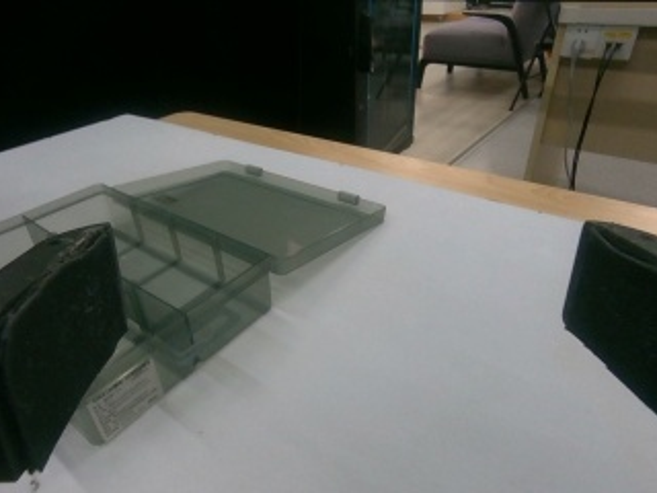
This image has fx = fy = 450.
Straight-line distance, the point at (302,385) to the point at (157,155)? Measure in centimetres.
roughly 42.2 centimetres
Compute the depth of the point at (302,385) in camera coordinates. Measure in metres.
roughly 0.235 metres
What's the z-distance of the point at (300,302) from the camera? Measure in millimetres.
roughly 293 millimetres
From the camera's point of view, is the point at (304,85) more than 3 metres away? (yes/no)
no
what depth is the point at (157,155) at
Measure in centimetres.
roughly 55.4 centimetres
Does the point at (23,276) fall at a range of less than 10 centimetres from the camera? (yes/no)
yes
